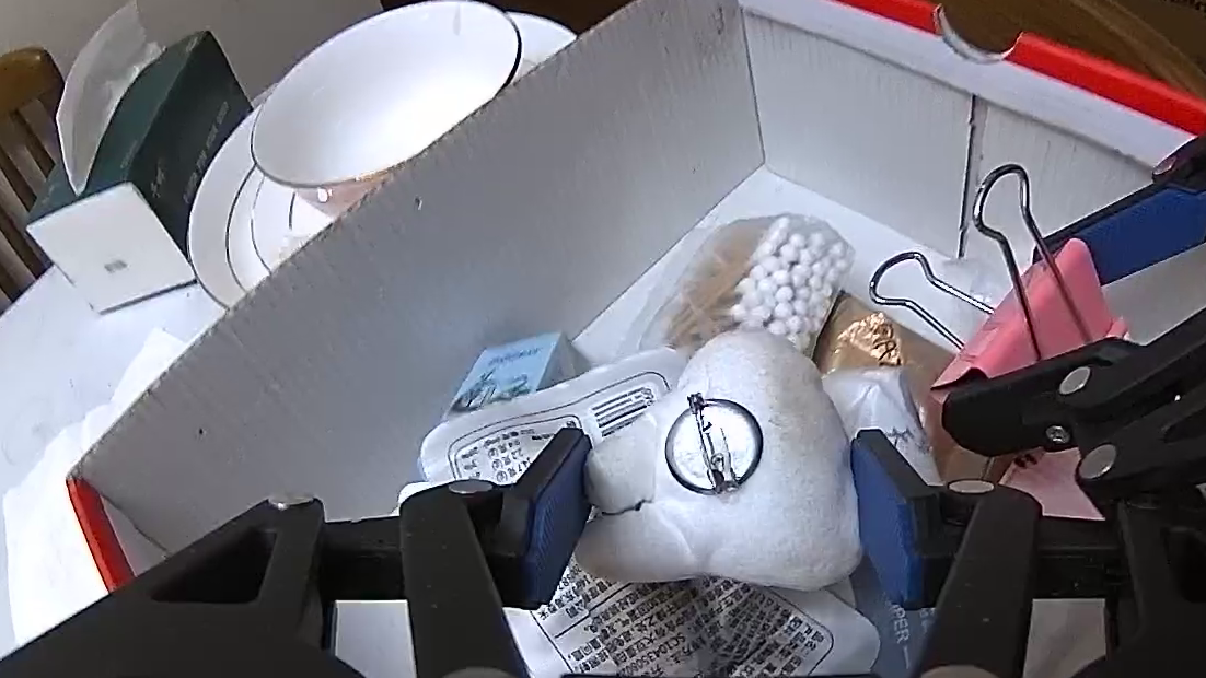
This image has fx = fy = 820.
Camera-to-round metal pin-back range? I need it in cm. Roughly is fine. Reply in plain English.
Its depth is about 15 cm.
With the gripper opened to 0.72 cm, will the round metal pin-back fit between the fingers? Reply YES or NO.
NO
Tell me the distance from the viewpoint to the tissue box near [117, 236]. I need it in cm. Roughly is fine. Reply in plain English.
It's about 33 cm away.
